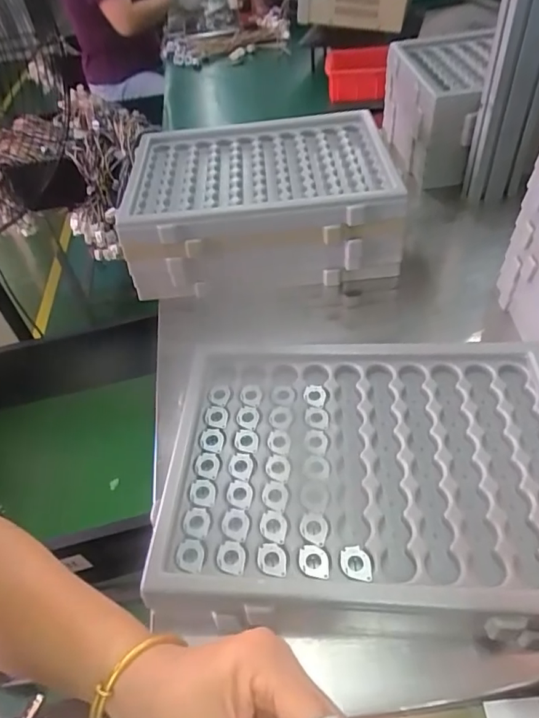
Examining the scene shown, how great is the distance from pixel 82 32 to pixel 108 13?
393mm

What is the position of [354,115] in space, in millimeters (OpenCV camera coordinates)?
(151, -433, 867)

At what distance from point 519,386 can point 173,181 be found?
580mm

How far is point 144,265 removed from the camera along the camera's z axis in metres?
0.701

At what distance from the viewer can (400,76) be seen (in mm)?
1003

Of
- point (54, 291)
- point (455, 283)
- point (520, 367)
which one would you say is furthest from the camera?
point (54, 291)

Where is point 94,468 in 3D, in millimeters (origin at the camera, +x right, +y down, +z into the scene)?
(-364, 228, 1014)

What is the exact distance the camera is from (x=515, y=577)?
1.291 feet

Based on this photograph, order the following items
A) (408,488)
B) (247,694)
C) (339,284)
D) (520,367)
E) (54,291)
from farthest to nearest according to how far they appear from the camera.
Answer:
(54,291), (339,284), (520,367), (408,488), (247,694)

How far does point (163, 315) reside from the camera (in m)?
0.768

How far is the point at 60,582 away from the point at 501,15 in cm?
89.6

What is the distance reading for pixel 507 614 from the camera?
37.1 centimetres

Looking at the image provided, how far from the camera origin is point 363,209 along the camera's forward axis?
65.5 cm

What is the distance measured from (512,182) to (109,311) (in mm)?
1469

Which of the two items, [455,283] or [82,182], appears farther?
[82,182]

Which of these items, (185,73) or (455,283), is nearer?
(455,283)

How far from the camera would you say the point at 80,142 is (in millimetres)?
1478

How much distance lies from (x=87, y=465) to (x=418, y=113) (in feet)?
3.128

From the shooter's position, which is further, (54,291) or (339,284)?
(54,291)

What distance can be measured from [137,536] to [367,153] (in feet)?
2.167

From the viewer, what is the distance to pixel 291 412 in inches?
20.81

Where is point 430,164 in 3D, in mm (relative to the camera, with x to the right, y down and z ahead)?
(305, -369, 923)

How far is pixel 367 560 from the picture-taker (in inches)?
16.29
